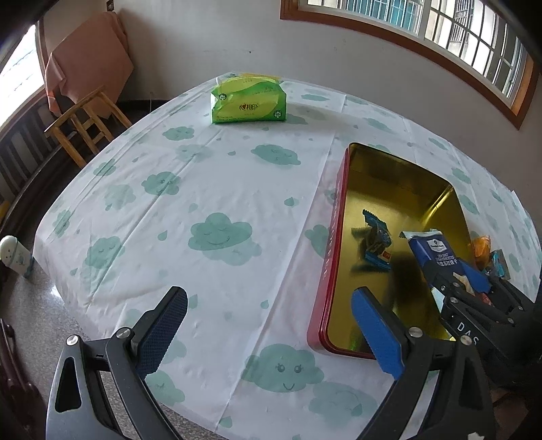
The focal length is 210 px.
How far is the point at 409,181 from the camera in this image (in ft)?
0.805

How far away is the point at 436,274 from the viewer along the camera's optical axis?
14.2 cm

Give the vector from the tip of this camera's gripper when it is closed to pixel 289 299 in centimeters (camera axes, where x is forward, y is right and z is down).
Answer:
(5.0, 1.8, 2.8)

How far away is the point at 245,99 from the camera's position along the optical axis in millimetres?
306

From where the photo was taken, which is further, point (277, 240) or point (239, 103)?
point (239, 103)

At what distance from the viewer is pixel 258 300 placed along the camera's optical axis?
0.589ft

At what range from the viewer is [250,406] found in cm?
12.7

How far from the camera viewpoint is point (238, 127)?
1.076 ft

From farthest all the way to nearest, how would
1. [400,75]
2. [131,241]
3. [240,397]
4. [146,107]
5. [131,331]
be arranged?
[146,107] > [400,75] > [131,241] > [240,397] > [131,331]

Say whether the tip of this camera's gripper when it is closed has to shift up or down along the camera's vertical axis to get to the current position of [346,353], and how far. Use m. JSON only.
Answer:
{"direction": "down", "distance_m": 0.048}

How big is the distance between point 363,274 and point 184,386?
0.659ft

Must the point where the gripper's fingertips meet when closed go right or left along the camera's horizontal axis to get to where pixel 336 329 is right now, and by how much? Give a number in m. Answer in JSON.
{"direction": "right", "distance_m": 0.060}

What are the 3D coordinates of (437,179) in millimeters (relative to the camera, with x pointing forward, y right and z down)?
(219, 237, -71)

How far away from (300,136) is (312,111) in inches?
4.47

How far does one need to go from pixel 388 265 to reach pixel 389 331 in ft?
0.499

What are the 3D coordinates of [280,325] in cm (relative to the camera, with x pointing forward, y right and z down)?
(16.8, 1.0, 8.3)

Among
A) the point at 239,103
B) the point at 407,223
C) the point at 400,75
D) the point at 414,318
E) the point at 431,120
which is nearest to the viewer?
the point at 414,318

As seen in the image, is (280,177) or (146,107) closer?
(280,177)

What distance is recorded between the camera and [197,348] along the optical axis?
0.153 m

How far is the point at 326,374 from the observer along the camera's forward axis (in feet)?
0.470

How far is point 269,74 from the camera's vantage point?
1.038 m

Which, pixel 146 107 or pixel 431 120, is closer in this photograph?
pixel 431 120

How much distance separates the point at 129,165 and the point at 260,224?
24.9 cm

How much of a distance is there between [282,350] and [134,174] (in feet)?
1.002

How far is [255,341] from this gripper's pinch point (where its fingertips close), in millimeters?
67

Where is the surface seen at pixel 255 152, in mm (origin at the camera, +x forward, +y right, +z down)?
(289, -21, -112)

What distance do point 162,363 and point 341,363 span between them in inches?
6.23
